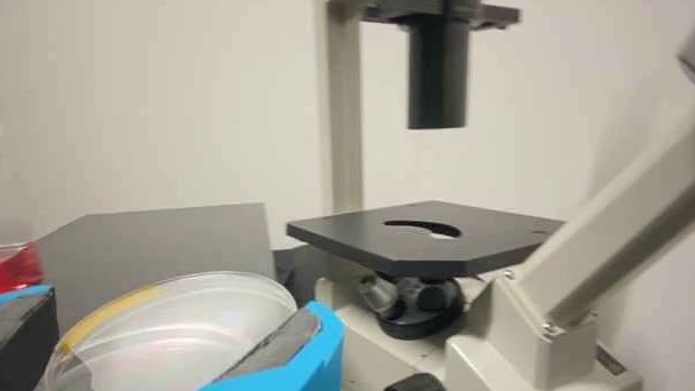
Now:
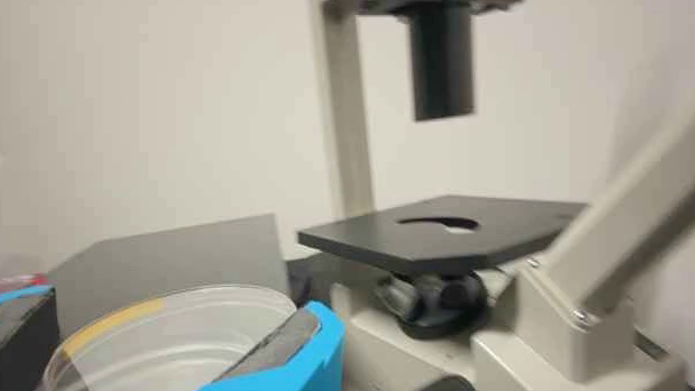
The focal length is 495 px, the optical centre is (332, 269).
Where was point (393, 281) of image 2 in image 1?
[376, 280]
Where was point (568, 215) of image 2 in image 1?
[545, 231]
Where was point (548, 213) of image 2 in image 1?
[526, 227]
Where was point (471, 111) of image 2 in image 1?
[462, 124]
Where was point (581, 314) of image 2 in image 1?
[547, 325]
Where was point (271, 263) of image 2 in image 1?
[261, 254]
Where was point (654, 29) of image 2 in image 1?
[644, 58]
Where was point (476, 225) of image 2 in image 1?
[458, 233]
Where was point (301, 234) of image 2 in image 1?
[290, 226]
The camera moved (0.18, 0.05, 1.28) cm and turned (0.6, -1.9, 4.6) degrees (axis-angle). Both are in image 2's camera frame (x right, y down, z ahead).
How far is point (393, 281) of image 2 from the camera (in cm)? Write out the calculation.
Same point in image 1: (376, 280)
Lens distortion: small
Without the rotation = (376, 280) rotated by (-0.6, 1.9, -4.6) degrees = (394, 281)
Parallax in x = 394 − 393 = 1 px, too small to triangulate
Depth by eye ≈ 36.8 cm
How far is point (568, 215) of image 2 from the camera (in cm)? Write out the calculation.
Same point in image 1: (545, 231)
Lens distortion: small
Without the rotation = (545, 231) rotated by (-0.6, 1.9, -4.6) degrees = (561, 218)
Parallax in x = 561 − 568 = -7 px, too small to triangulate
Depth by eye ≈ 35.2 cm
